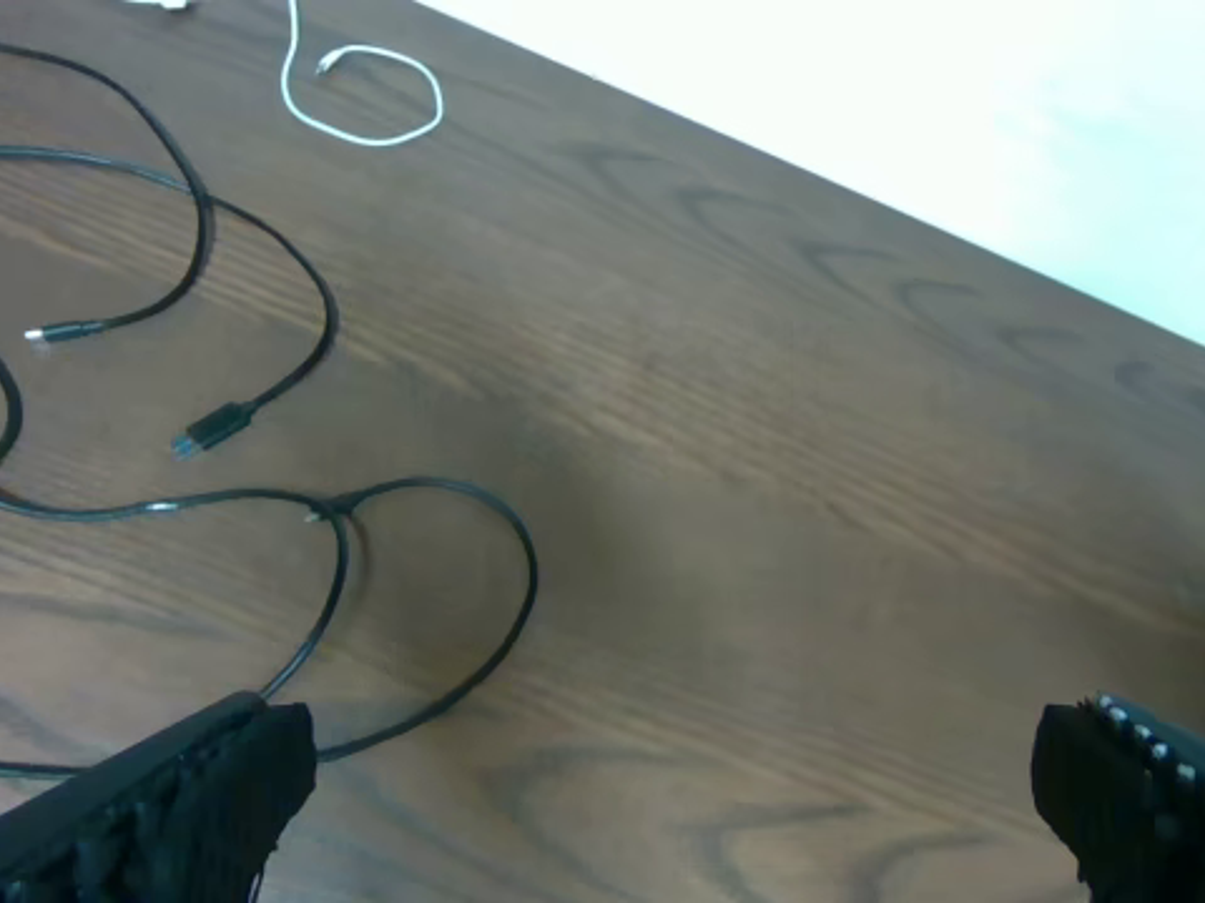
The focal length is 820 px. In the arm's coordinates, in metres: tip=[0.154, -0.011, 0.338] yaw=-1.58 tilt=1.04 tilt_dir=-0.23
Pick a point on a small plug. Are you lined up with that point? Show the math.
Small plug: at (229, 417)
Spot straight below the gripper: (411, 890)
Gap right in the picture ≈ -0.136 m
Gap up in the picture ≈ 0.228 m
Picture right, in the arm's axes = (cos(yaw), sin(yaw)) = (cos(-1.58), sin(-1.58)) = (-0.009, -1.000)
Picture up, in the arm's axes = (-sin(yaw), cos(yaw)) = (1.000, -0.009)
Move = gap right * picture right + gap up * picture up = -0.136 * (-0.009, -1.000) + 0.228 * (1.000, -0.009) = (0.229, 0.134) m
Target = tip + move = (0.154, -0.011) + (0.229, 0.134) = (0.383, 0.123) m
Length of the move = sqrt(0.229^2 + 0.134^2) = 0.265 m
Lined up (within 0.02 m)? 0.265 >= 0.02, so no
